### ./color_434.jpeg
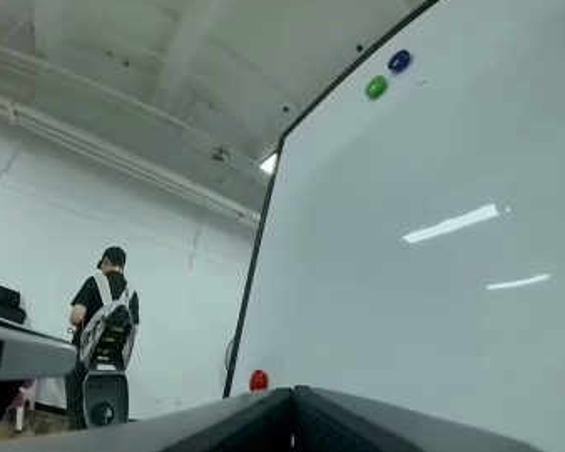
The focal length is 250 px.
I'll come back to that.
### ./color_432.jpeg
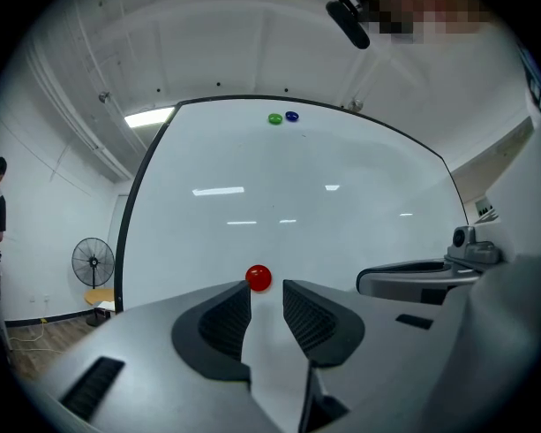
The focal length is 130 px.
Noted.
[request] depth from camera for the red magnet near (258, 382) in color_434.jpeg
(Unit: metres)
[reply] 0.24
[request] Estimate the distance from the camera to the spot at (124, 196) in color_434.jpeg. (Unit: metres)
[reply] 2.76
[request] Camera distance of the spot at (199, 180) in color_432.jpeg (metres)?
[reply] 0.18
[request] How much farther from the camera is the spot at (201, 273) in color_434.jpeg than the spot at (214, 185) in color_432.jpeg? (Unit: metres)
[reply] 2.81
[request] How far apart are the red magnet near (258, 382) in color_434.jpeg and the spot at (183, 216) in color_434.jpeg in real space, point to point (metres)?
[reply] 3.10
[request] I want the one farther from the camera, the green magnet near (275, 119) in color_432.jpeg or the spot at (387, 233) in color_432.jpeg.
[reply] green magnet near (275, 119) in color_432.jpeg
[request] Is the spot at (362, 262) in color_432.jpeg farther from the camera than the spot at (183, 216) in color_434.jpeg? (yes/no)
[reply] No.
